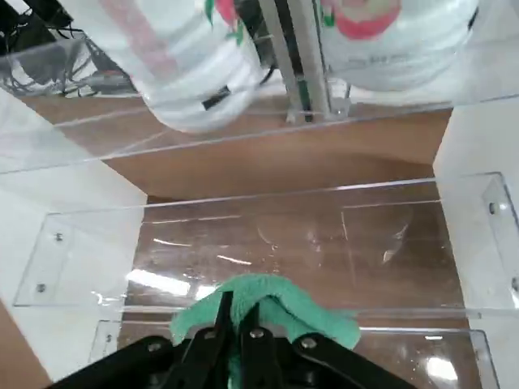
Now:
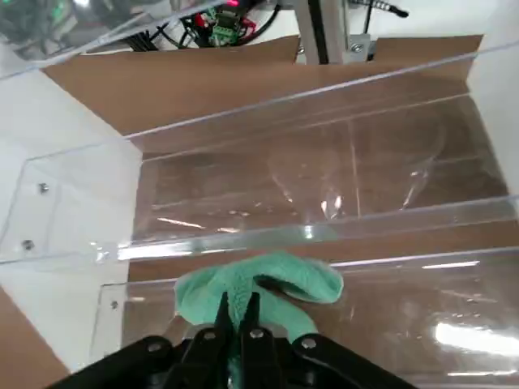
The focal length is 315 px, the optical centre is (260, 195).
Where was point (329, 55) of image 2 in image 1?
[314, 117]
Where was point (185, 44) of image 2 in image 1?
hidden
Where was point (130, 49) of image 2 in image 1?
hidden
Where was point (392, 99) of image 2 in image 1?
[367, 157]
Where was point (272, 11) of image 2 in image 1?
[268, 69]
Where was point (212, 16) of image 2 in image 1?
hidden
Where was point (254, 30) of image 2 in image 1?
hidden
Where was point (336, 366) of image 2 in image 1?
on the gripper
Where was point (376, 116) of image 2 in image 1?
[353, 171]
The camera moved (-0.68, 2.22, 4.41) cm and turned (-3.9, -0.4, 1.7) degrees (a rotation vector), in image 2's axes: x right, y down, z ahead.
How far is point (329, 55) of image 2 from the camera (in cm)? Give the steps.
Match in image 1: (314, 117)
Lens distortion: small
Corrected for the turn = (314, 117) rotated by (3.9, 0.4, -1.7) degrees = (315, 92)
Disparity in y = 92 - 55 = 37 px
Pixels from centre = 92 - 195 = -103 px
Depth = (focal length · move down - pixels from centre · move ahead) / disparity = (315 · 2.22 - (-103) · 4.41) / 37 = (699.3 - (-454.23)) / 37 = 1153.53 / 37 = 31.2 cm
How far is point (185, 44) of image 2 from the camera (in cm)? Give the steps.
Match in image 1: hidden, so can't triangulate
Depth ≈ 42.9 cm
